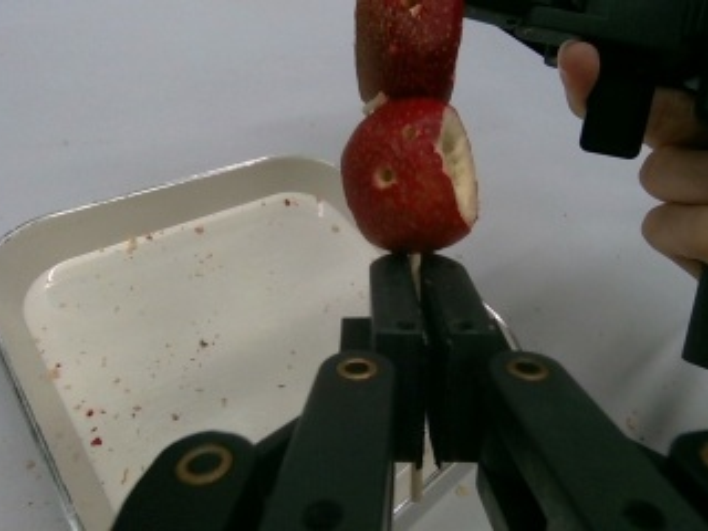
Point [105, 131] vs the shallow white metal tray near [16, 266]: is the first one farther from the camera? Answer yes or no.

yes

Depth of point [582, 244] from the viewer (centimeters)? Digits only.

26.9

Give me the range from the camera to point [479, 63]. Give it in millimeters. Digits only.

421

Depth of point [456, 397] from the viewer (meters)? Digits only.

0.075

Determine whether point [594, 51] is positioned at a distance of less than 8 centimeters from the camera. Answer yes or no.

no

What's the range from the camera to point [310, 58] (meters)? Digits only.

0.348

